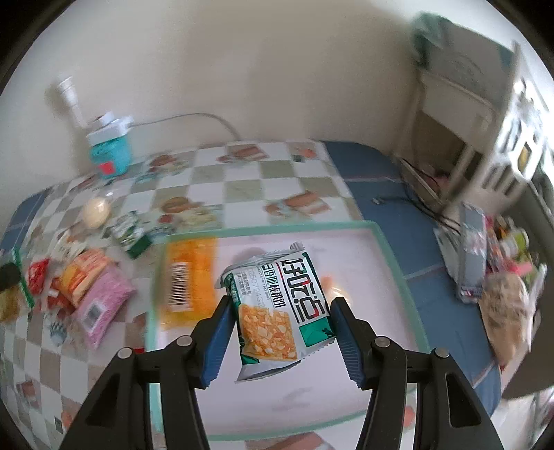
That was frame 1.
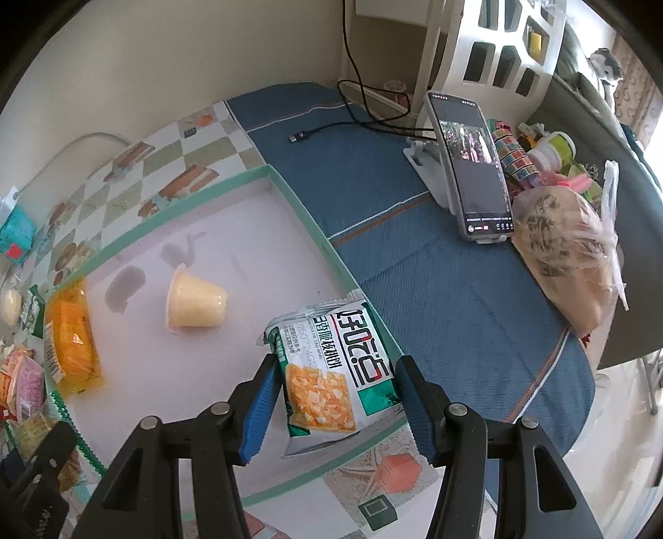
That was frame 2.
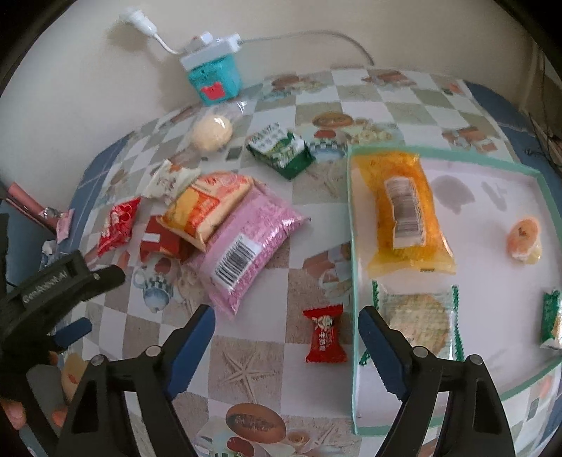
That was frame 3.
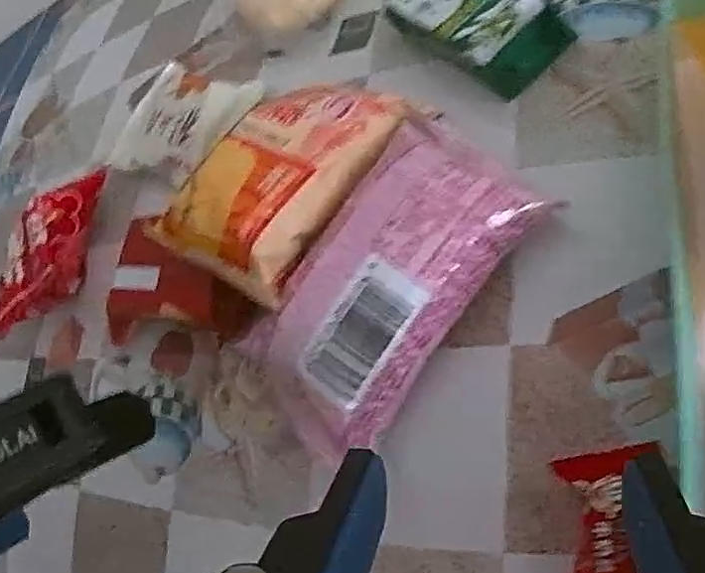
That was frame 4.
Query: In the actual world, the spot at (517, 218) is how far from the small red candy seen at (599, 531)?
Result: 8.9 centimeters
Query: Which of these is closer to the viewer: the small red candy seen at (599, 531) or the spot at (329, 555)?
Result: the spot at (329, 555)
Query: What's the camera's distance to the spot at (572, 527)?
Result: 14.8 centimeters
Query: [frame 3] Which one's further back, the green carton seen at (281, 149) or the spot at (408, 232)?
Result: the green carton seen at (281, 149)
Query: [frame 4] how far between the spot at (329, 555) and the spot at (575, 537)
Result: 9.3 centimeters
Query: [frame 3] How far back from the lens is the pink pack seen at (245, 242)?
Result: 16.0 centimeters
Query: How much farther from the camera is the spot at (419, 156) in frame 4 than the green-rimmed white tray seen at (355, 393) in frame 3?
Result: 5.4 centimeters
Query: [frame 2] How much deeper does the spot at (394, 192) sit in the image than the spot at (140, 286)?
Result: 6.0 centimeters
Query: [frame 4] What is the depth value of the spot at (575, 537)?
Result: 14.7 centimeters
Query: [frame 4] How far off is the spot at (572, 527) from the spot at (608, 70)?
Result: 15.6 centimeters
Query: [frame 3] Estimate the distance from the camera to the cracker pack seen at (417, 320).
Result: 11.9 centimeters
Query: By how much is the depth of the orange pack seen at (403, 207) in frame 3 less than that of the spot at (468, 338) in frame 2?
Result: 5.1 centimeters
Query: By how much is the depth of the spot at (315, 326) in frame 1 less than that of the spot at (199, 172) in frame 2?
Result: 14.0 centimeters
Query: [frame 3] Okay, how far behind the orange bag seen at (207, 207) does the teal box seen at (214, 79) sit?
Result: 11.7 centimeters
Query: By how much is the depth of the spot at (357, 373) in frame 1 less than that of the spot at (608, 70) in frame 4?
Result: 12.9 centimeters
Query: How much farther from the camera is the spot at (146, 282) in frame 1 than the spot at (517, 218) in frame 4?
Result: 6.6 centimeters
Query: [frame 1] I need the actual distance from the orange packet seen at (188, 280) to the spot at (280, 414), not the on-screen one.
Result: 16.4 centimeters
